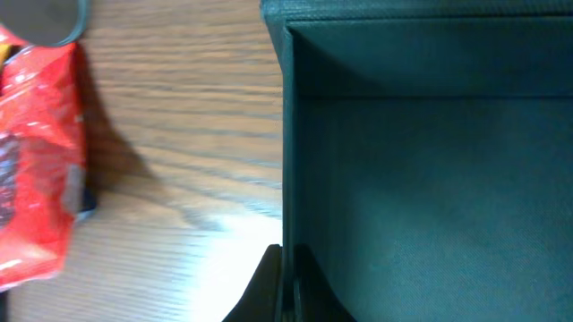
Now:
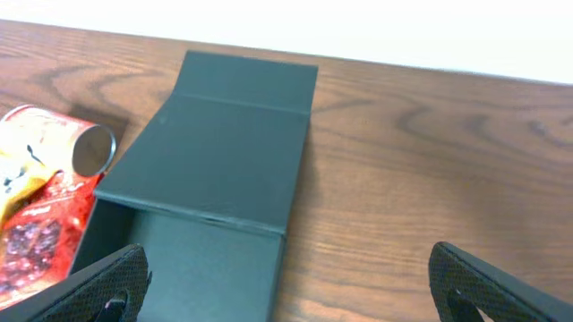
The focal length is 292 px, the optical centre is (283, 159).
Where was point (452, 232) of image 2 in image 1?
out of view
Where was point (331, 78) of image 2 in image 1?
out of view
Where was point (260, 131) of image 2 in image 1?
out of view
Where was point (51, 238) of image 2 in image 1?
[5, 163]
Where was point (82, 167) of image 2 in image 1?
[17, 21]
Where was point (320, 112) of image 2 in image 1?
out of view
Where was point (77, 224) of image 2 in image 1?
[47, 131]
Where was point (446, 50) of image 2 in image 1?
out of view
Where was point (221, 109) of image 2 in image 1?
out of view
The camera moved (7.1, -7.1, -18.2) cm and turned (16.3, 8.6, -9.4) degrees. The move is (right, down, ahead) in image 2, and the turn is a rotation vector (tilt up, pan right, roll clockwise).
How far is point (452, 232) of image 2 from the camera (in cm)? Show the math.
In image 1: out of view, so can't triangulate
Depth ~ 34.3 cm
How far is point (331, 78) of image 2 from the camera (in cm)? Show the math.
In image 1: out of view, so can't triangulate
Depth ~ 41.6 cm
